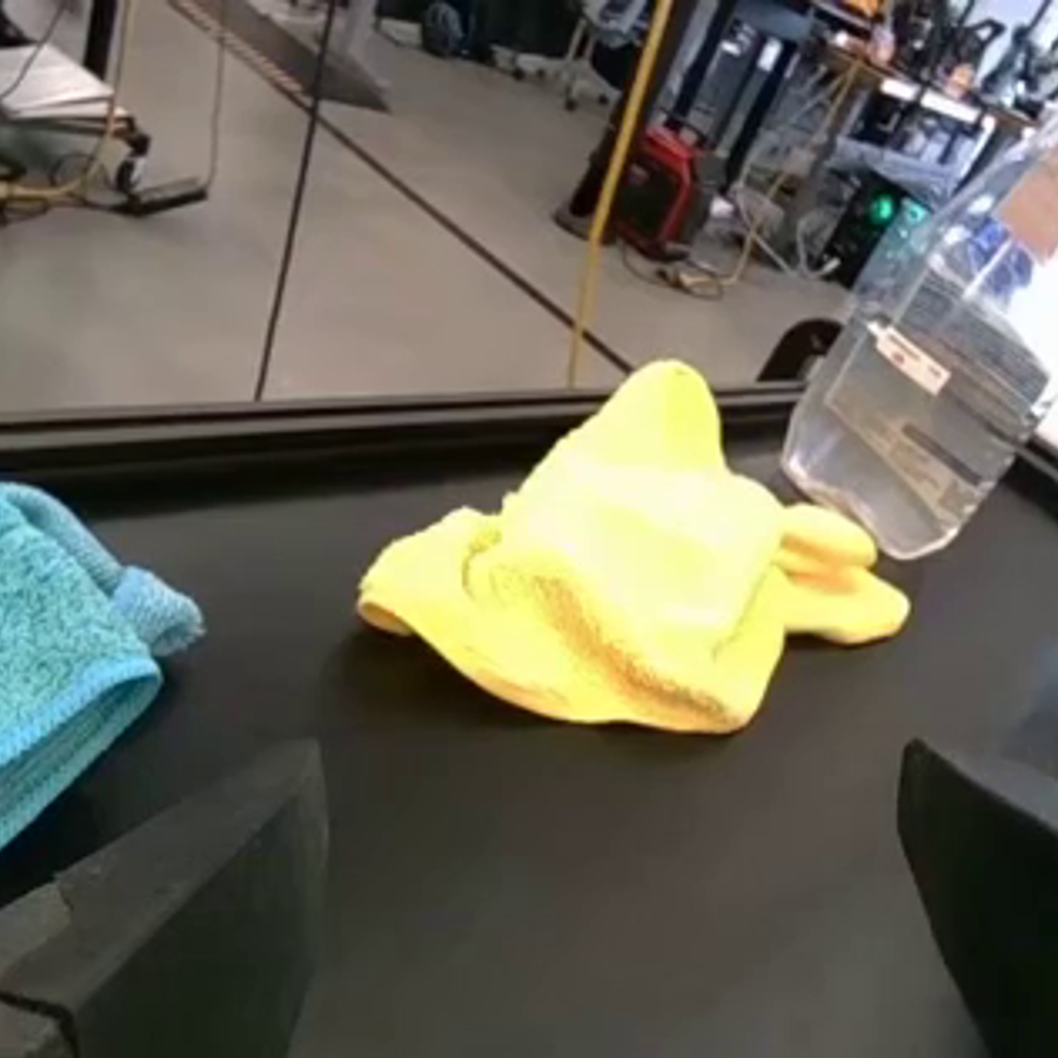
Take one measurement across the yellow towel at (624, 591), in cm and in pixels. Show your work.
Physical size ≈ 10.9 cm
Opposite edges: (537, 467), (724, 732)
Size in pixels = √((724 − 537)² + (732 − 467)²) = 324 px
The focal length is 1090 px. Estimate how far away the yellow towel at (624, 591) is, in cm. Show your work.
Depth = focal length × physical size ÷ size in pixels = 1090 × 10.9 ÷ 324 = 36.7 cm
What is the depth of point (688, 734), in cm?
36.3
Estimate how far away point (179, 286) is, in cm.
235.6
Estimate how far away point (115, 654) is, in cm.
23.7
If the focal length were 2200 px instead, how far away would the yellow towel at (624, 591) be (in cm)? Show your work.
Depth = focal length × physical size ÷ size in pixels = 2200 × 10.9 ÷ 324 = 74.0 cm
